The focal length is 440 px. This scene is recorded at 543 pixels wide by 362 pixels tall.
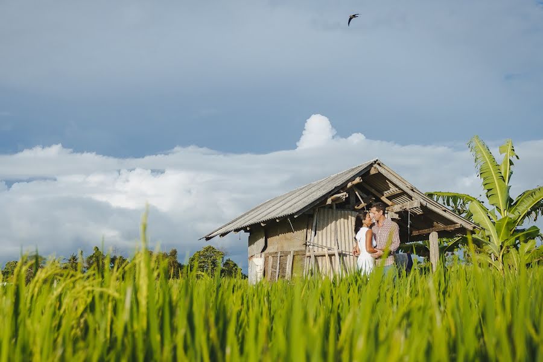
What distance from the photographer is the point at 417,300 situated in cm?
151

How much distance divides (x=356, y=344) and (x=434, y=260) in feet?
45.9

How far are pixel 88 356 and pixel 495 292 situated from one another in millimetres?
2231

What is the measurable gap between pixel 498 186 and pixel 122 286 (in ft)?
50.5

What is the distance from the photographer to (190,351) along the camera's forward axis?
112cm

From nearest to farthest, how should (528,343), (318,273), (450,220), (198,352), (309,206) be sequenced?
(198,352) → (528,343) → (318,273) → (309,206) → (450,220)

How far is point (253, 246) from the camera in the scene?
1630 centimetres

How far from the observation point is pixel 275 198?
2066 cm

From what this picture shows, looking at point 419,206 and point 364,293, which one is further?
point 419,206

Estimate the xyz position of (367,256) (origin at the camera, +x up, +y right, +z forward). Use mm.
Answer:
(-1189, 1512, 6977)

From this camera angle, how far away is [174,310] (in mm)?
1411

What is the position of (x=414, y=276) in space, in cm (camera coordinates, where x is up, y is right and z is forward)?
(-79, 118, 368)

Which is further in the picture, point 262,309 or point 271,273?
point 271,273

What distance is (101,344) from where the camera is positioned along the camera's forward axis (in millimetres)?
1109

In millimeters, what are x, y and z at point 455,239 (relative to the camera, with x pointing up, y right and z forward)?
(-2159, 6742, 16297)

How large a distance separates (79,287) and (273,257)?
13.3 metres

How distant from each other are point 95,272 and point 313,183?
54.8ft

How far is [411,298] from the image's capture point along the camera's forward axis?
224cm

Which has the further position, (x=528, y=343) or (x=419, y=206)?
(x=419, y=206)

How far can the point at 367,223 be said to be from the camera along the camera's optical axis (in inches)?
298

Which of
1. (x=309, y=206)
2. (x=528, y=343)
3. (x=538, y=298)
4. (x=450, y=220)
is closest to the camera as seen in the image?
(x=528, y=343)

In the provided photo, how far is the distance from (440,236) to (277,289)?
45.8 ft

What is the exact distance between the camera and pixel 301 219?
43.8 feet
